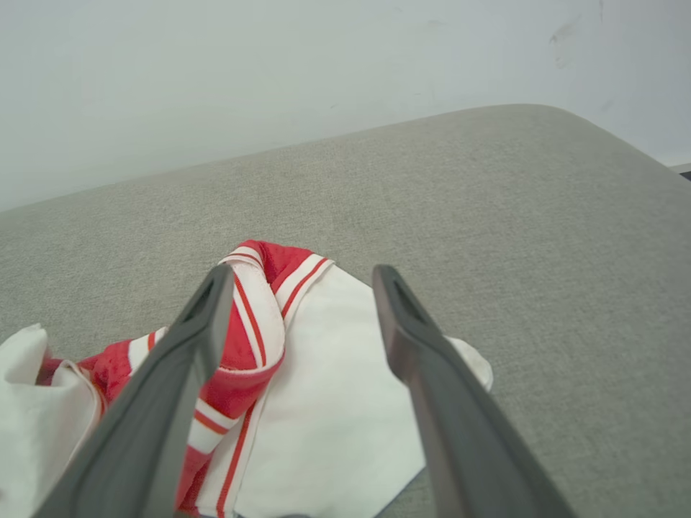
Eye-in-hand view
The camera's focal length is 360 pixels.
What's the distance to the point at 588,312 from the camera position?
219 millimeters
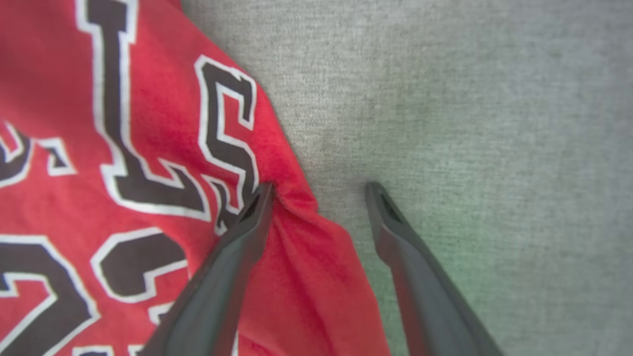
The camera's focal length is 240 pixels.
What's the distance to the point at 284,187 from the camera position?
94 millimeters
